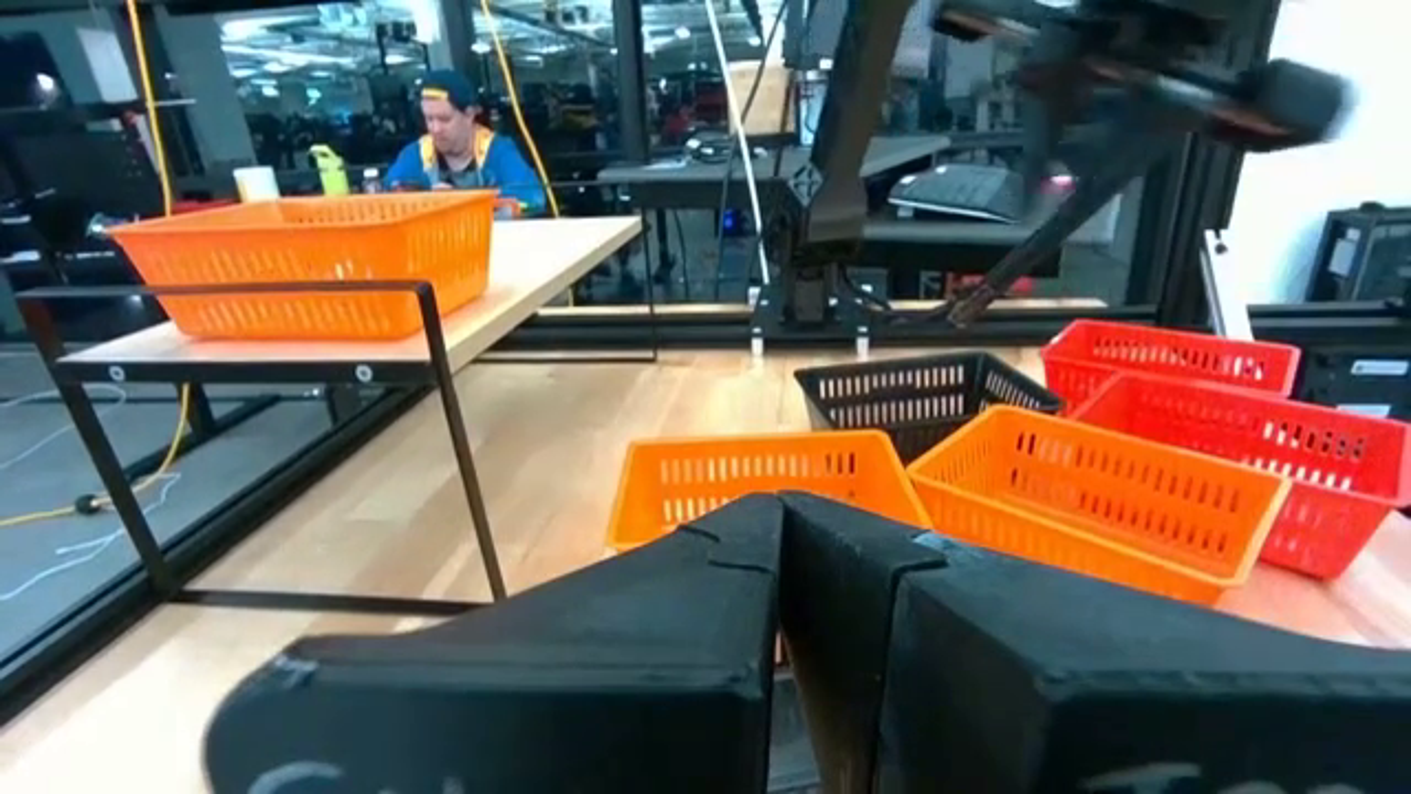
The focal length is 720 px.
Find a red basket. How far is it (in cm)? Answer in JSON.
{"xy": [1074, 349], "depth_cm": 57.0}
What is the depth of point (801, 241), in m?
0.687
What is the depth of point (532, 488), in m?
0.520
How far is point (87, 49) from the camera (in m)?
2.703
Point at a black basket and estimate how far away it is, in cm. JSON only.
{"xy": [913, 398], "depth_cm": 55.1}
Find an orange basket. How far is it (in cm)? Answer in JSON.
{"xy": [688, 475], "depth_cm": 42.3}
